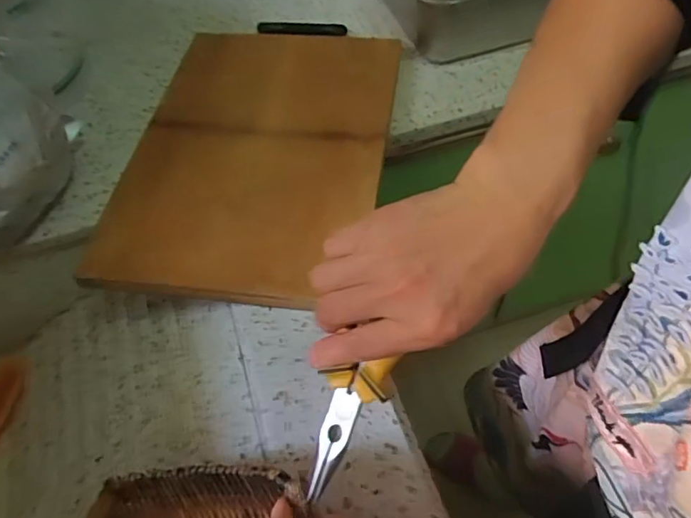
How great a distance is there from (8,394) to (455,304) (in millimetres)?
648

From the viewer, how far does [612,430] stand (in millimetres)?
285

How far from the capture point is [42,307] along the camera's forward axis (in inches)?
25.87

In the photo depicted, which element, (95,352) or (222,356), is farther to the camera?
(95,352)

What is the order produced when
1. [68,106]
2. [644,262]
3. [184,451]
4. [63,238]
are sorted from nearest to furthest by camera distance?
[644,262]
[184,451]
[63,238]
[68,106]

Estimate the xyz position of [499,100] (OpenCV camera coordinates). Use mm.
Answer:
(186, -192, 652)

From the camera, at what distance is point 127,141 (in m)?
0.639

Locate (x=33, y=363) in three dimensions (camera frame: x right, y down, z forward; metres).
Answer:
(-0.393, 0.132, 0.680)

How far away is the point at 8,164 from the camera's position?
1.632ft

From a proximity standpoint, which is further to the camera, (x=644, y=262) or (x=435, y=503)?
(x=435, y=503)

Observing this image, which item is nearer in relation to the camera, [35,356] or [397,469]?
[397,469]

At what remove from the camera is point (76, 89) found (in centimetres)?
67.7

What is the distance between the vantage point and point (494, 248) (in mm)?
271

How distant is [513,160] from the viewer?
0.273m

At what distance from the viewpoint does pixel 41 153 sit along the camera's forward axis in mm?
521

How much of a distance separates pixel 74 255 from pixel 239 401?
0.287m

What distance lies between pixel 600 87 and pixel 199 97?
0.488 meters

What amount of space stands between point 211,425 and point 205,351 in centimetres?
7.2

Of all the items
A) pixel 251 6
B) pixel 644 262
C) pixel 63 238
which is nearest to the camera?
pixel 644 262

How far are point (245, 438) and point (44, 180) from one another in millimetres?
319

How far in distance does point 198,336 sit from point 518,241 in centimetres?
35.8

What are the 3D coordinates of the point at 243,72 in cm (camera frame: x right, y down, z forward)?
(-12.3, -22.6, 65.5)

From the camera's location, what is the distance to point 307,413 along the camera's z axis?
0.445 metres
